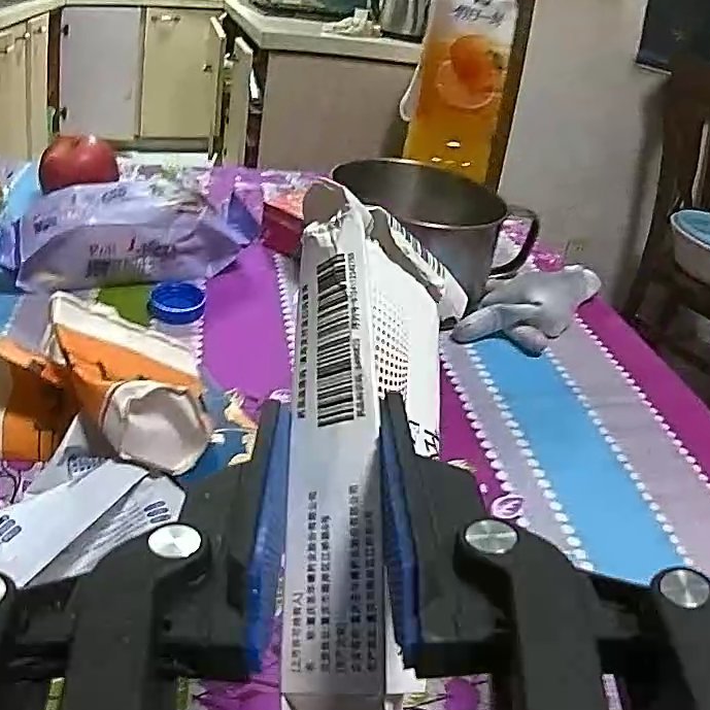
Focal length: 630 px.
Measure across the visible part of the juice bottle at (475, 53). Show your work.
True size ~ 8.1 cm
Opposite edges: (423, 44), (508, 59)
Size in the image = sqrt((508 - 423)**2 + (59 - 44)**2) = 86 px
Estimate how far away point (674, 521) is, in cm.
31.5
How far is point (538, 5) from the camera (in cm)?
138.2
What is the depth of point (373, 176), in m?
0.539
